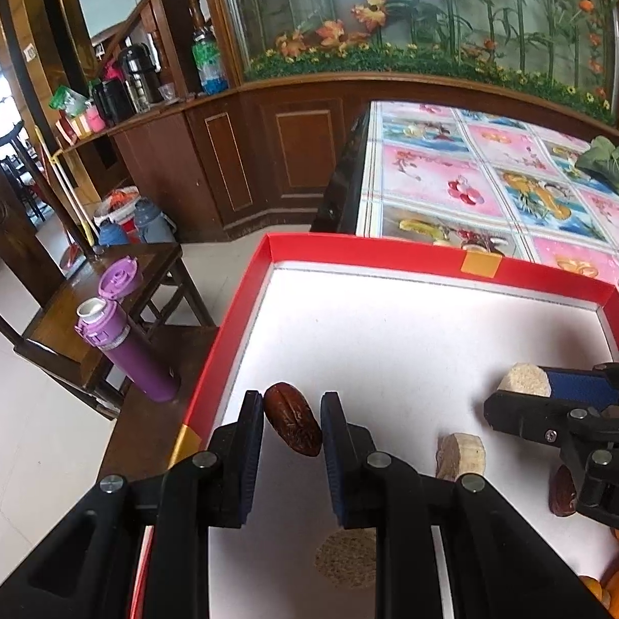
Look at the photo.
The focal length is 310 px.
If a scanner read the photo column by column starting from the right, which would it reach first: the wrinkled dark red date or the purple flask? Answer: The wrinkled dark red date.
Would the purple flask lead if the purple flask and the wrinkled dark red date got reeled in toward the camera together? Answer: No.
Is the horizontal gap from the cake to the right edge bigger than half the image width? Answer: No.
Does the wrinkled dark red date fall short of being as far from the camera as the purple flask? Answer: Yes.
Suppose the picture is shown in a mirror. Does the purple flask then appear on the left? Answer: No.
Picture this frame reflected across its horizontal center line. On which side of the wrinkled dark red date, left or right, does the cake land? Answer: Right.
